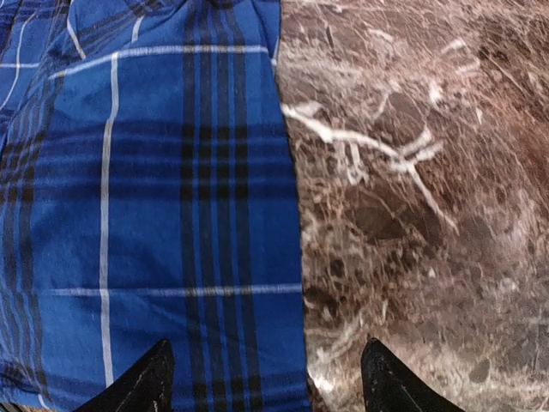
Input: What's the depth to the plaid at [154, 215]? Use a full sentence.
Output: The plaid at [154, 215] appears at a camera distance of 12.9 cm.
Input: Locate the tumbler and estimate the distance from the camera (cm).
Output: I don't see a tumbler.
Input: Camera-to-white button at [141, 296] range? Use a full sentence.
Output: I can't spot any white button.
